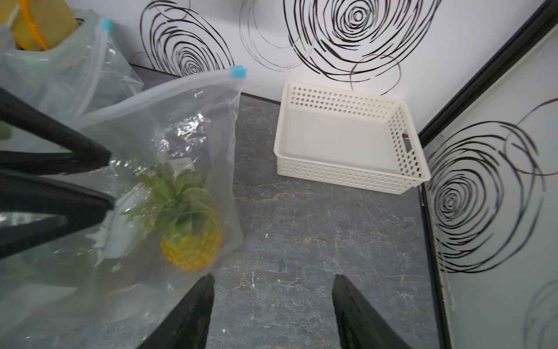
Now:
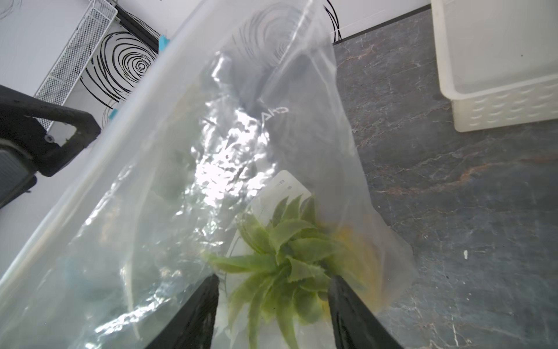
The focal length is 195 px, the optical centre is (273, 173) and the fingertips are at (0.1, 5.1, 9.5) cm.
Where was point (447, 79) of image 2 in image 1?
[277, 146]
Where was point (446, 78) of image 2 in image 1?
[277, 145]
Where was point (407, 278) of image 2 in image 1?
[237, 247]
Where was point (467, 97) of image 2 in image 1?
[282, 157]
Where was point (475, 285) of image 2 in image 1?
[267, 250]
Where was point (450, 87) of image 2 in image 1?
[277, 150]
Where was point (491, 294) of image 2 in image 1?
[271, 254]
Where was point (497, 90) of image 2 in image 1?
[292, 159]
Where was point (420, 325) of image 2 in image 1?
[238, 275]
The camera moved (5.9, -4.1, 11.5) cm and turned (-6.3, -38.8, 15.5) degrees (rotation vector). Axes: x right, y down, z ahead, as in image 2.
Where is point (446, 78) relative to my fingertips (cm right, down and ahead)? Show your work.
Match in image 1: (277, 145)
Lens distortion: small
Corrected for the turn = (277, 145) rotated by (6.3, 38.8, -15.5) degrees = (421, 88)
Shift in x = 421 − 446 = -25 px
Pixels from centre = 421 − 273 = 148 px
Depth = (focal length × move right − pixels from centre × move ahead) / shift = (195 × 5.9 − 148 × 11.5) / (-25) = (1150.5 − 1702) / (-25) = -551.5 / (-25) = 22.1 cm
Right of the camera ≈ 19.7 cm
Down from the camera ≈ -10.0 cm
Offset = (right, down, depth) − fingertips = (19.7, -10.0, 22.1) − (0.1, 5.1, 9.5) = (19.6, -15.1, 12.6) cm
Would the fingertips close on that exact spot? no
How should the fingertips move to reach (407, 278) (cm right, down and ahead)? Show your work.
Match in image 1: (237, 247)
Lens distortion: small
Corrected for the turn = (237, 247) rotated by (6.3, 38.8, -15.5) degrees = (398, 220)
Shift in y = 220 − 278 = -58 px
Pixels from centre = 220 − 173 = 47 px
Depth = (focal length × move down − pixels from centre × move ahead) / shift = (195 × (-4.1) − 47 × 11.5) / (-58) = (-799.5 − 540.5) / (-58) = -1340 / (-58) = 23.1 cm
Right of the camera ≈ 16.0 cm
Down from the camera ≈ 11.6 cm
Offset = (right, down, depth) − fingertips = (16.0, 11.6, 23.1) − (0.1, 5.1, 9.5) = (15.9, 6.5, 13.6) cm
Would the fingertips close on that exact spot? no
